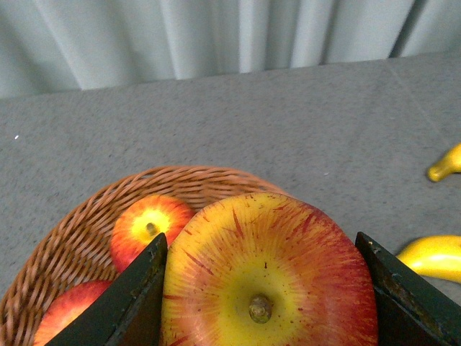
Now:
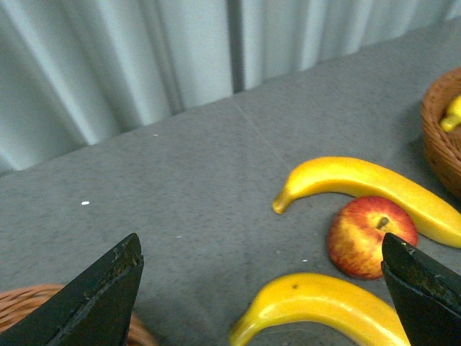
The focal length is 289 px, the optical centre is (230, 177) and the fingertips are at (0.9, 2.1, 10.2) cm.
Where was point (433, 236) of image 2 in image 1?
out of view
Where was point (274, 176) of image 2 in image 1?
[428, 146]
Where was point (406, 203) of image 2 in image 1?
out of view
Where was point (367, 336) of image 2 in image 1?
out of view
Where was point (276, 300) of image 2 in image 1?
[438, 254]
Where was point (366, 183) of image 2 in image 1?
out of view
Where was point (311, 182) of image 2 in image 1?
out of view
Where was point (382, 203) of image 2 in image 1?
out of view
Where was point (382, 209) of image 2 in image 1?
out of view
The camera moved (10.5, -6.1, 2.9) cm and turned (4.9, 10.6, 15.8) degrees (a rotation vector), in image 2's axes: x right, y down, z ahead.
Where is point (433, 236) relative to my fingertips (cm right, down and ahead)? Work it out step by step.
In image 1: out of view, so can't triangulate
Depth by eye ≈ 28.4 cm
Right of the camera ≈ 20.2 cm
Down from the camera ≈ 5.8 cm
Offset = (right, down, depth) - fingertips = (20.2, 5.8, 28.4) - (0.9, 2.1, 10.2) = (19.3, 3.7, 18.2) cm
Between the fingers? no
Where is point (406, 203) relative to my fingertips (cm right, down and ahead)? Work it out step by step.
In image 1: out of view, so can't triangulate
Depth by eye ≈ 28.7 cm
Right of the camera ≈ 17.7 cm
Down from the camera ≈ 2.6 cm
Offset = (right, down, depth) - fingertips = (17.7, 2.6, 28.7) - (0.9, 2.1, 10.2) = (16.8, 0.5, 18.5) cm
Between the fingers? no
